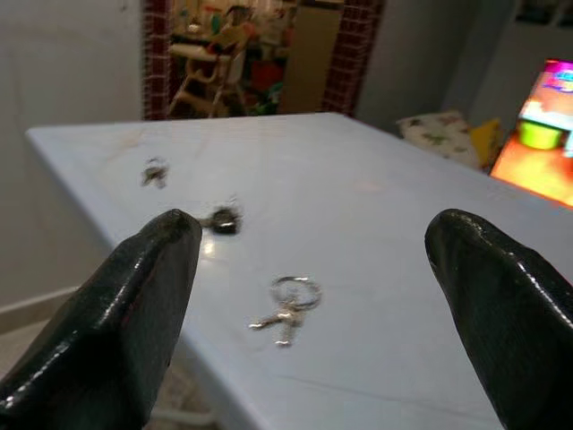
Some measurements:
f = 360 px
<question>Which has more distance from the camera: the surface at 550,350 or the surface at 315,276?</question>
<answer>The surface at 315,276</answer>
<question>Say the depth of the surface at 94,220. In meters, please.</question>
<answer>0.382 m</answer>
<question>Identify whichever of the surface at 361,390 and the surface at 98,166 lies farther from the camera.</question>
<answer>The surface at 98,166</answer>
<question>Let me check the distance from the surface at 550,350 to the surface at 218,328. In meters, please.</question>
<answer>0.253 m</answer>
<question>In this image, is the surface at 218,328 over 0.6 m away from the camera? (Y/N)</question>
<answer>N</answer>
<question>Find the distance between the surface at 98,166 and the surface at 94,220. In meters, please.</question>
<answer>0.143 m</answer>
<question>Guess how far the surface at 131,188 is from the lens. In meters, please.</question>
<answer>0.457 m</answer>
